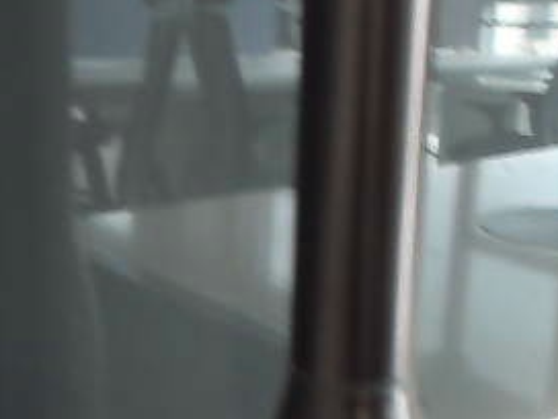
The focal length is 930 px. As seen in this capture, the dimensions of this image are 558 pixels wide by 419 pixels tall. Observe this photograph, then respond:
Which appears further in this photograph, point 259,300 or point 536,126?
point 536,126

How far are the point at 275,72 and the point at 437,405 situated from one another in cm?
13.8

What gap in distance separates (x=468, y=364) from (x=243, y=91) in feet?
0.47

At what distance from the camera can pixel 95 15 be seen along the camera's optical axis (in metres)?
0.22

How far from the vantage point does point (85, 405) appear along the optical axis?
236 mm

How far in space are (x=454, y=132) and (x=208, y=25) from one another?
4.08 inches

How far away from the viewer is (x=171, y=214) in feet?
0.79

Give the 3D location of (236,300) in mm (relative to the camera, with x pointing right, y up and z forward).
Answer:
(-12, -26, 260)

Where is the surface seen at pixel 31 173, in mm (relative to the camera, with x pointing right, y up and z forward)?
(-57, 8, 213)

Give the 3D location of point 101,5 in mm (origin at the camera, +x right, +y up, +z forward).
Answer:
(-41, 47, 216)

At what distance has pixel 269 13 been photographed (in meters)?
0.25

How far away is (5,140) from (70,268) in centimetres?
3.6

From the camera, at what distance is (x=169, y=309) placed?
0.808 feet

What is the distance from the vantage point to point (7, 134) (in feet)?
0.68

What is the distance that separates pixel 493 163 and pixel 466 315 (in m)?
0.05

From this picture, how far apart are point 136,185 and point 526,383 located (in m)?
0.19

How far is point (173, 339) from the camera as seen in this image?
0.25m

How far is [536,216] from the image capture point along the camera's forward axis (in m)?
0.34

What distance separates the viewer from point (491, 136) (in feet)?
1.04
